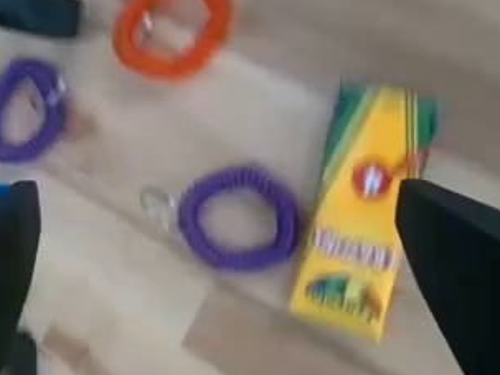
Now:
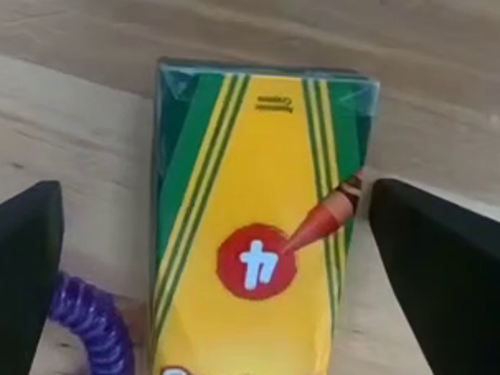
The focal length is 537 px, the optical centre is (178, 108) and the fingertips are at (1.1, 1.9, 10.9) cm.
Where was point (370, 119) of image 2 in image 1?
[436, 120]
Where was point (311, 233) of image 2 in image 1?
[398, 172]
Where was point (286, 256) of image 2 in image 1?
[385, 181]
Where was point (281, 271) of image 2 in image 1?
[381, 188]
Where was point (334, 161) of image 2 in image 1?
[416, 136]
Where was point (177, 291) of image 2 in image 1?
[330, 190]
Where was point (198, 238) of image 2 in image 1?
[344, 165]
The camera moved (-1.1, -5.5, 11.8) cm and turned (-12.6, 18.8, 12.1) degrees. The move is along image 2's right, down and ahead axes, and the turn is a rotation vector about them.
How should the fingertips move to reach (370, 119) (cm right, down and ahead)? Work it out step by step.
In image 1: (436, 120)
Lens distortion: small
Corrected for the turn = (436, 120) rotated by (12.6, -18.8, -12.1) degrees = (232, -29)
Shift in y = -29 − 119 = -148 px
Pixels from centre = -29 − 108 = -137 px
Depth = (focal length × move down − pixels from centre × move ahead) ÷ shift = (537 × (-5.5) − (-137) × 11.8) ÷ (-148) = (-2953.5 − (-1616.6)) ÷ (-148) = -1336.9 ÷ (-148) = 9.0 cm
Right of the camera = (x − centre x) × depth ÷ focal length = (370 − 178) × 9.0 ÷ 537 = 3.2 cm
Down from the camera = (y − centre y) × depth ÷ focal length = (119 − 108) × 9.0 ÷ 537 = 0.2 cm
Offset = (right, down, depth) − fingertips = (3.2, 0.2, 9.0) − (1.1, 1.9, 10.9) = (2.1, -1.7, -1.9) cm
Between the fingers? no
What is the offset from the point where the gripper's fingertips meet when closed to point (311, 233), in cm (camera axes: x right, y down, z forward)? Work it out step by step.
In image 1: (398, 172)
Lens distortion: small
Corrected for the turn = (398, 172) rotated by (12.6, -18.8, -12.1) degrees = (208, 26)
Shift in y = 26 − 233 = -207 px
Pixels from centre = 26 − 108 = -82 px
Depth = (focal length × move down − pixels from centre × move ahead) ÷ shift = (537 × (-5.5) − (-82) × 11.8) ÷ (-207) = (-2953.5 − (-967.6)) ÷ (-207) = -1985.9 ÷ (-207) = 9.6 cm
Right of the camera = (x − centre x) × depth ÷ focal length = (311 − 178) × 9.6 ÷ 537 = 2.4 cm
Down from the camera = (y − centre y) × depth ÷ focal length = (233 − 108) × 9.6 ÷ 537 = 2.2 cm
Offset = (right, down, depth) − fingertips = (2.4, 2.2, 9.6) − (1.1, 1.9, 10.9) = (1.3, 0.3, -1.3) cm
Between the fingers? yes
